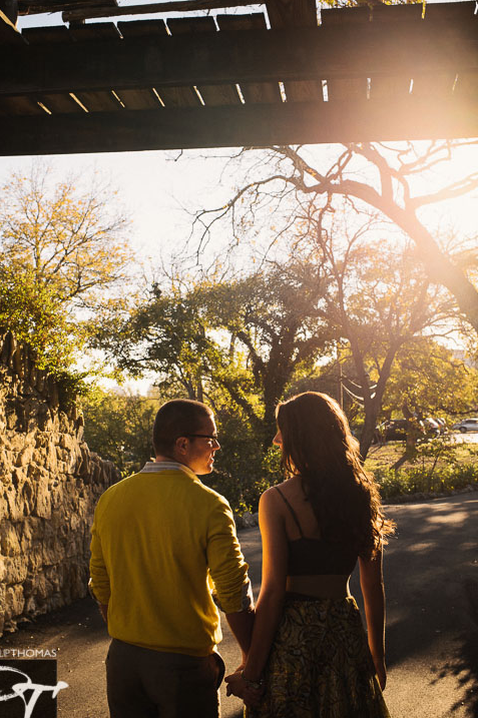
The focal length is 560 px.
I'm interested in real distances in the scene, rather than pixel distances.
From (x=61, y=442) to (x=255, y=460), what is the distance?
789 cm

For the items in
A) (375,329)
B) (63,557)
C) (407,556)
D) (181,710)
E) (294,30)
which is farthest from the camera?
(375,329)

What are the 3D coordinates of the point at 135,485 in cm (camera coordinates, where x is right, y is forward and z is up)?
(-40, 217, -48)

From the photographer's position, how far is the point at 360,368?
15.4 metres

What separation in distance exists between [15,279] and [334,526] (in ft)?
15.9

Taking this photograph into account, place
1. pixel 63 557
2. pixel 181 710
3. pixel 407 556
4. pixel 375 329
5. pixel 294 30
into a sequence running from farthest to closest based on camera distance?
pixel 375 329
pixel 407 556
pixel 63 557
pixel 294 30
pixel 181 710

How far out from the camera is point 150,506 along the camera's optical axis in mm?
2103

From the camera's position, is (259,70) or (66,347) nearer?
(259,70)

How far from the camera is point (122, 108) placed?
115 inches

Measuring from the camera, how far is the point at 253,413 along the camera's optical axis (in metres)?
17.5

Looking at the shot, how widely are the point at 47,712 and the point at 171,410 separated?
3280 mm

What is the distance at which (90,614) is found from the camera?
620 centimetres

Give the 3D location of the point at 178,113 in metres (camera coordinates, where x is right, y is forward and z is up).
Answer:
(-0.32, 2.95, 1.29)

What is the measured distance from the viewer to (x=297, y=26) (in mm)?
2395

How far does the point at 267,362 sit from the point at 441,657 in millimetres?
14220

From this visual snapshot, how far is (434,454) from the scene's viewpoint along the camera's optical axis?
18622 millimetres

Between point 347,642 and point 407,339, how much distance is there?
15.1 m

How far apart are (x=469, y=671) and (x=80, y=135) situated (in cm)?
485

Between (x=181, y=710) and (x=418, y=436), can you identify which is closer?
(x=181, y=710)

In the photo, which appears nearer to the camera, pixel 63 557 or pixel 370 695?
pixel 370 695

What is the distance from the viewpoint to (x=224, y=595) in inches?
82.3

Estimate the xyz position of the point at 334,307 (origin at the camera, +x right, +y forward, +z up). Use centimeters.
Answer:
(272, 1613, 146)

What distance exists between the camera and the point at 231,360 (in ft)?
59.0
